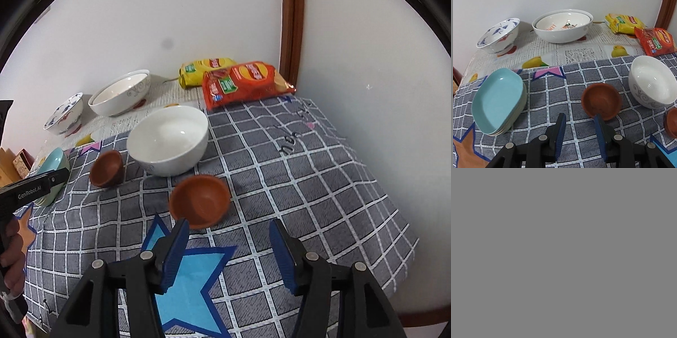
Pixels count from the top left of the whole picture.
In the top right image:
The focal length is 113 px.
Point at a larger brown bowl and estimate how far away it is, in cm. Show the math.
Position in the image: (600, 100)
Edges: (581, 96), (621, 105)
Span in the image = sqrt((621 - 581)**2 + (105 - 96)**2) = 41 px
Physical span ~ 7.3 cm
Distance from the camera = focal length * physical span / span in the image = 113 * 7.3 / 41 = 20.1 cm
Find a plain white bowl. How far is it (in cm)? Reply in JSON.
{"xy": [653, 83], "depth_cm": 22.8}
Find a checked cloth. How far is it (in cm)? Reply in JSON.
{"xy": [563, 89], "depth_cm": 23.5}
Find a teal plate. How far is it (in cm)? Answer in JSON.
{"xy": [497, 100], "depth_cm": 20.8}
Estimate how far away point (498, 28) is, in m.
0.317
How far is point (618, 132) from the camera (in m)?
0.184
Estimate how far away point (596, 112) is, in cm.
19.7
